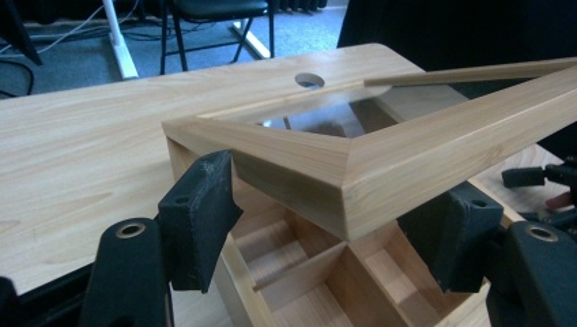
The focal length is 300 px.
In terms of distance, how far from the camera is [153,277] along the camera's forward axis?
0.053 m

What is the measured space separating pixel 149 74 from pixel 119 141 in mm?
1283

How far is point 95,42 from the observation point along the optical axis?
1.567 metres

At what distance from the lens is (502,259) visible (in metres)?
0.066

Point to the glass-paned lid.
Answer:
(381, 145)

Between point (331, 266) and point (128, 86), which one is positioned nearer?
point (331, 266)

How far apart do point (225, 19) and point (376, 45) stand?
27.94 inches

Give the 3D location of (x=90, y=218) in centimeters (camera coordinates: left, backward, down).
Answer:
(17.8, -26.4, 5.0)

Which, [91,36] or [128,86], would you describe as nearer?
[128,86]

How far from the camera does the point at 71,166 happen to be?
30.0 centimetres

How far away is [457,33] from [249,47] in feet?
3.543

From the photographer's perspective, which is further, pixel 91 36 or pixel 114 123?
pixel 91 36

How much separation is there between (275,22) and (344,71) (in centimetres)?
179.8

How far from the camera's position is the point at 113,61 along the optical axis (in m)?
1.466

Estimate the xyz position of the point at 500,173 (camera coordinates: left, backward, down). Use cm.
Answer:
(-28.6, -39.2, 1.4)

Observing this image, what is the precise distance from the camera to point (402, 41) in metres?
1.435

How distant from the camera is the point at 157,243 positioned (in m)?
0.062

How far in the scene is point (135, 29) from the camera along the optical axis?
172.5 cm
